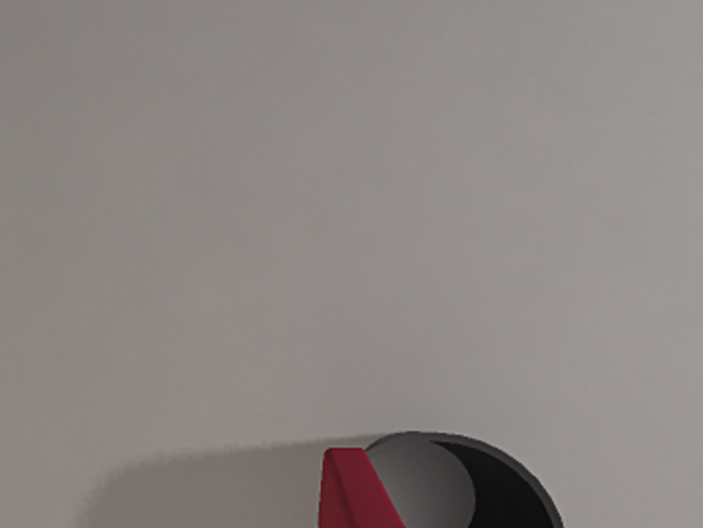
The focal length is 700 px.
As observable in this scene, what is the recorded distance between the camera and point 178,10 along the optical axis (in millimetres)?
333

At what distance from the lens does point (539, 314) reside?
1.073 ft

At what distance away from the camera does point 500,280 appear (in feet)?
1.075

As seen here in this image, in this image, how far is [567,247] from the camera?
329 mm

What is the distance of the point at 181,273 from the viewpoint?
0.324m

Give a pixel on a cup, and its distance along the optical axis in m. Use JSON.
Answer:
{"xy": [474, 527], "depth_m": 0.310}

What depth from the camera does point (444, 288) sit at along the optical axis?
0.327 metres

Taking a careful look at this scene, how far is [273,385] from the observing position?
0.322 metres

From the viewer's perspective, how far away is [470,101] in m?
0.333
